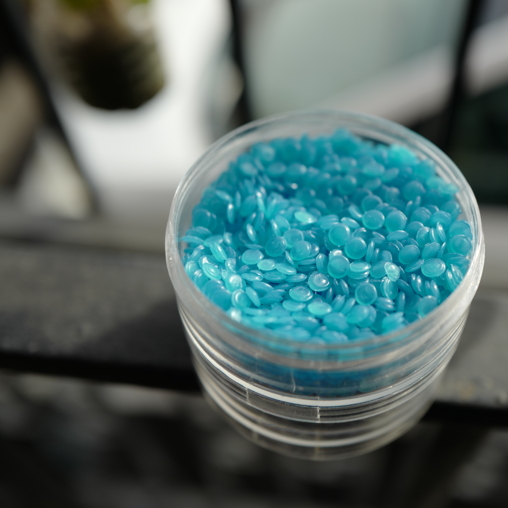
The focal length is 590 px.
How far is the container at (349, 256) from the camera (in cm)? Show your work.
Endpoints: (323, 111), (323, 459)
True size ≈ 7.7 cm
Size in the image = 459 - 111 = 348 px
Distance = focal length * true size / size in the image = 590 * 7.7 / 348 = 13.1 cm
